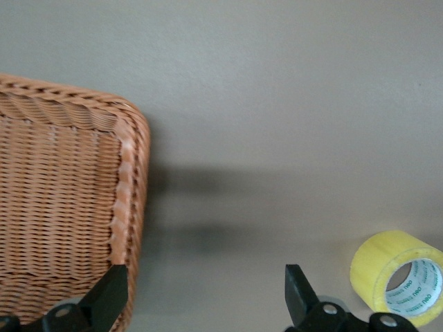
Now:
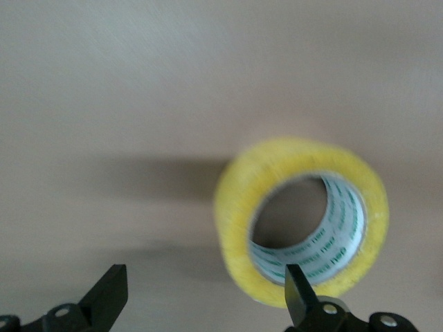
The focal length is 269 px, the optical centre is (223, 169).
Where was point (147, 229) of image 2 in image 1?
[314, 284]
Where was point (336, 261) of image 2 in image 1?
[425, 302]
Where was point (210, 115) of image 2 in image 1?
[351, 222]
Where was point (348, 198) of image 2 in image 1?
[430, 267]
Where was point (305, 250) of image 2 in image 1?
[401, 293]
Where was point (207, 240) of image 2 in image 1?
[345, 288]
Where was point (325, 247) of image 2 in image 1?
[415, 293]
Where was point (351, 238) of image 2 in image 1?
[433, 289]
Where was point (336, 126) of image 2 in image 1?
[417, 222]
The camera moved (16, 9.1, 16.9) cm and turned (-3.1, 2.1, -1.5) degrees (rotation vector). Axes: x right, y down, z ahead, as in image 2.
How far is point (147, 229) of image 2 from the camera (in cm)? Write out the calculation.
In image 1: (314, 284)
Lens distortion: small
Without the rotation = (314, 284) rotated by (3.1, -2.1, 1.5) degrees = (299, 268)
Parallax in x = 299 − 147 = 152 px
Pixels from centre = 299 − 223 = 76 px
Depth = (focal length × move right − pixels from centre × move ahead) / parallax = (269 × 16 − 76 × 16.9) / 152 = (4304 − 1284.4) / 152 = 3019.6 / 152 = 19.9 cm
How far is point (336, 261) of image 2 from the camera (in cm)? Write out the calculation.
In image 1: (425, 302)
Lens distortion: small
Without the rotation = (425, 302) rotated by (3.1, -2.1, 1.5) degrees = (402, 286)
Parallax in x = 402 − 336 = 66 px
Pixels from centre = 402 − 223 = 179 px
Depth = (focal length × move right − pixels from centre × move ahead) / parallax = (269 × 16 − 179 × 16.9) / 66 = (4304 − 3025.1) / 66 = 1278.9 / 66 = 19.4 cm
